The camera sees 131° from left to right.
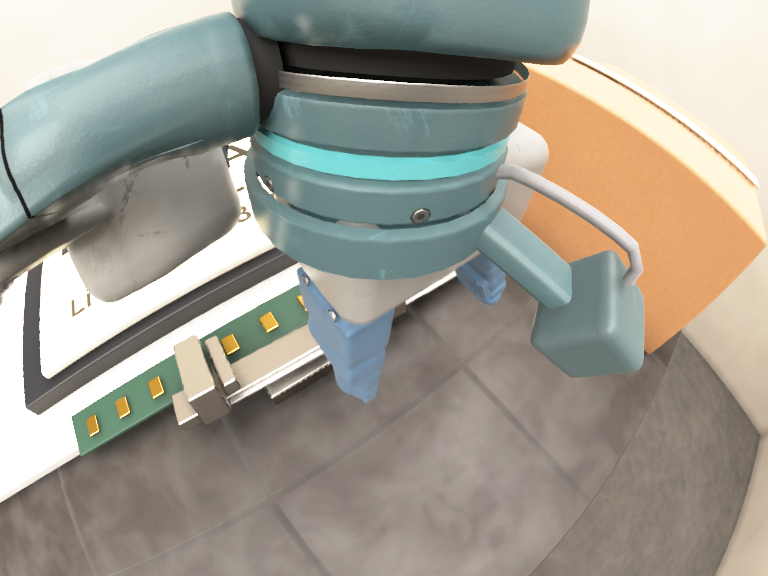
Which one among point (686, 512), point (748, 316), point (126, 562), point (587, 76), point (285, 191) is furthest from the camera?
point (748, 316)

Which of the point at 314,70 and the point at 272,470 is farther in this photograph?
the point at 272,470

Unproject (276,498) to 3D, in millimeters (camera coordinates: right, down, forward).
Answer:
(-74, 145, 191)

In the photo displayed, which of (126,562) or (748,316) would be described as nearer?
(126,562)

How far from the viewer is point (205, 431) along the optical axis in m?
0.213

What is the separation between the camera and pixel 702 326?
3.540 feet

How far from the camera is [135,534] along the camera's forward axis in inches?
6.01

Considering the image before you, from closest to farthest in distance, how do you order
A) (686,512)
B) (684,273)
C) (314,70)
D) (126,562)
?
1. (314,70)
2. (126,562)
3. (684,273)
4. (686,512)

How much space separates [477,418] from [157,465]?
0.251m

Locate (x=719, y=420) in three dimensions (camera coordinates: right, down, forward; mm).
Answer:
(1557, 615, 908)

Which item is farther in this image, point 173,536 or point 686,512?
point 686,512

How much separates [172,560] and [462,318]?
31.0 cm

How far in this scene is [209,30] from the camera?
3.4 cm

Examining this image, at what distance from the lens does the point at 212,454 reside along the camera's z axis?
0.203m

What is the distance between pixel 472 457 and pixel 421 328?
11.5 cm

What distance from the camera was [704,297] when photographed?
0.654 ft

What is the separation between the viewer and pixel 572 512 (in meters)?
0.190

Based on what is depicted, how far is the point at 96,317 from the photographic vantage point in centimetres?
20.7

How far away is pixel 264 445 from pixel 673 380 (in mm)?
1605

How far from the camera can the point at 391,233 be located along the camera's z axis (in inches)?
2.48

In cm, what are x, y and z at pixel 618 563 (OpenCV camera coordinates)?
(76.2, 89.5, 63.3)

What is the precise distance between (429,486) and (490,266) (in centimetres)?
15.6

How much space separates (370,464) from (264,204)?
0.204 metres
